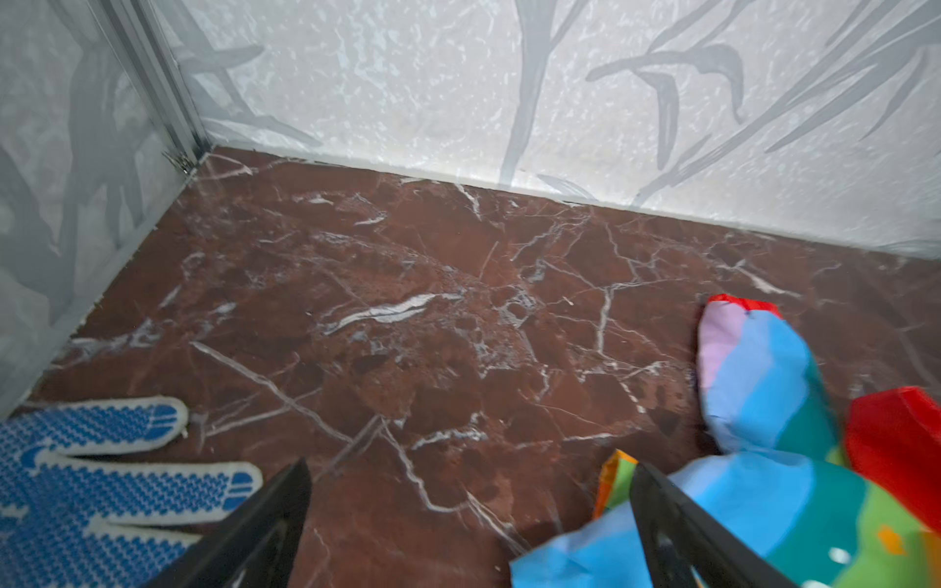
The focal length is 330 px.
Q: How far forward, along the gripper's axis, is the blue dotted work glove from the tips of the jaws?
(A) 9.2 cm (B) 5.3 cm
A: B
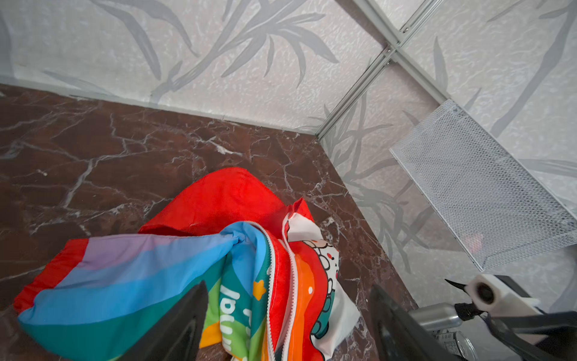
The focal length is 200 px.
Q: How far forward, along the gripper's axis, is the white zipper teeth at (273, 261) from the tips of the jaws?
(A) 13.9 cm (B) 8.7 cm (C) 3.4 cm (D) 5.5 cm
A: A
